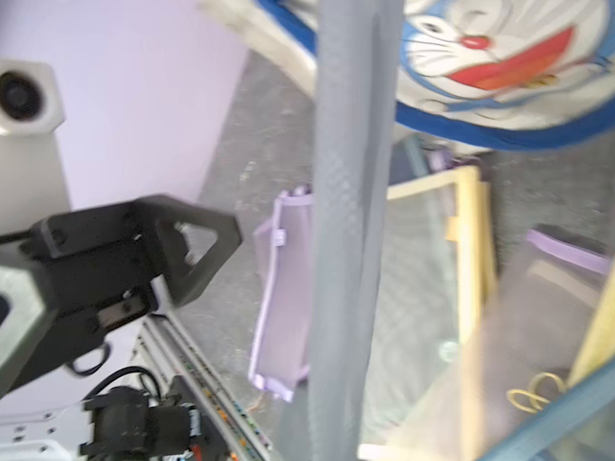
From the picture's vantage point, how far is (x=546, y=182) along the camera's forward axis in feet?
0.948

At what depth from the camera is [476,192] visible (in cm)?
30.2

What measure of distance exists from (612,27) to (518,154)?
126mm

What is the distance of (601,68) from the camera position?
224 mm

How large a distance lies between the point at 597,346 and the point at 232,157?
1.969 feet

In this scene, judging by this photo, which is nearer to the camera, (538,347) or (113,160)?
(538,347)

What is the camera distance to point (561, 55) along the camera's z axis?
0.692 feet

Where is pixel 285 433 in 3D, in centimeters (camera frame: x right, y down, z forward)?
(-2.4, 21.7, 42.5)

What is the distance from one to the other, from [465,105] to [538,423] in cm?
20.0

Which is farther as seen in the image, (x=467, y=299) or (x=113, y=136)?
(x=113, y=136)

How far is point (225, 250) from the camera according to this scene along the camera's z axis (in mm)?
189

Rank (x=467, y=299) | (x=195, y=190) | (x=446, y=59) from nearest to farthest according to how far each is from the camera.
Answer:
1. (x=446, y=59)
2. (x=467, y=299)
3. (x=195, y=190)

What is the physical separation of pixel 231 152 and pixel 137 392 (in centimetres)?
39.6

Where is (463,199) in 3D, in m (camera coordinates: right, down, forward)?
(0.125, -0.022, 0.301)

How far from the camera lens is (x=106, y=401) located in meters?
0.488

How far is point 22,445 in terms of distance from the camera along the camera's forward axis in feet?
1.394

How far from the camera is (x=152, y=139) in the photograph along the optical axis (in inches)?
28.80

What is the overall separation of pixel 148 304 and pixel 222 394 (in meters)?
0.356

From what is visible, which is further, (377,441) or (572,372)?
(377,441)

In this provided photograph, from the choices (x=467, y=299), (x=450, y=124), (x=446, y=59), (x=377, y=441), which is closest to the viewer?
(x=446, y=59)

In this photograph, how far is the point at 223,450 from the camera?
0.498 meters

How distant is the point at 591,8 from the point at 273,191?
433 mm

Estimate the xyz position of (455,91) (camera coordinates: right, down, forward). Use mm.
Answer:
(99, -86, 257)
